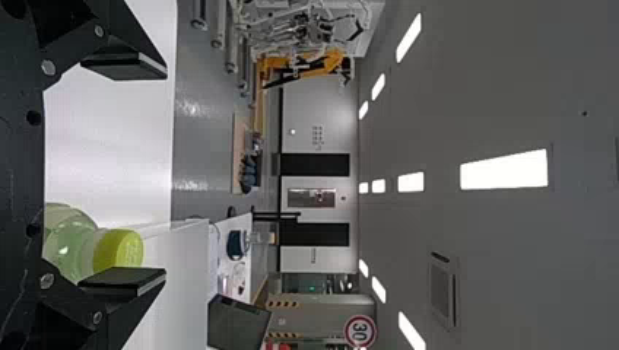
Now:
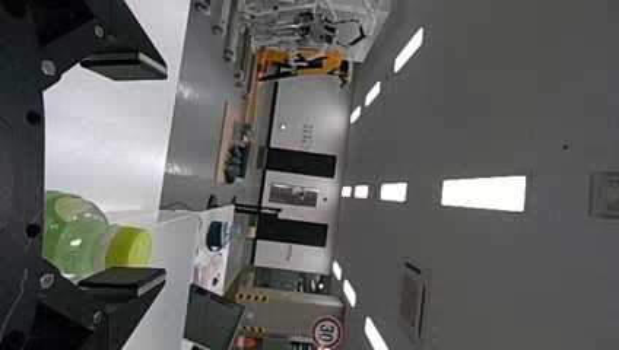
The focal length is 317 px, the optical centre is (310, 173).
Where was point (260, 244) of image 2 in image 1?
[284, 250]
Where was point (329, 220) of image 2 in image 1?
[349, 219]
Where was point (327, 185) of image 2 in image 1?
[344, 184]
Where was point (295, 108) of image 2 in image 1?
[302, 111]
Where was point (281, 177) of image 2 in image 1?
[296, 181]
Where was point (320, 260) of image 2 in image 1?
[345, 259]
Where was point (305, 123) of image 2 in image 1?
[314, 125]
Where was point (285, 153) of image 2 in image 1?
[298, 157]
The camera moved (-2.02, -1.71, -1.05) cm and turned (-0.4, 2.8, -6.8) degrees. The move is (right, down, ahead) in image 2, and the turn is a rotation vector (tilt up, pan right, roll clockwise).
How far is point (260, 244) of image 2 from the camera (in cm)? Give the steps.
Match in image 1: (284, 250)
Lens distortion: small
Without the rotation = (284, 250) rotated by (0.4, -2.8, 6.8) degrees = (260, 244)
Parallax in x = 260 - 260 = 0 px, too small to triangulate
Depth by eye ≈ 763.9 cm
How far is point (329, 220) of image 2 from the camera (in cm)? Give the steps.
Match in image 1: (349, 219)
Lens distortion: small
Without the rotation = (349, 219) rotated by (0.4, -2.8, 6.8) degrees = (328, 220)
Parallax in x = 328 - 329 = -1 px, too small to triangulate
Depth by eye ≈ 839.6 cm
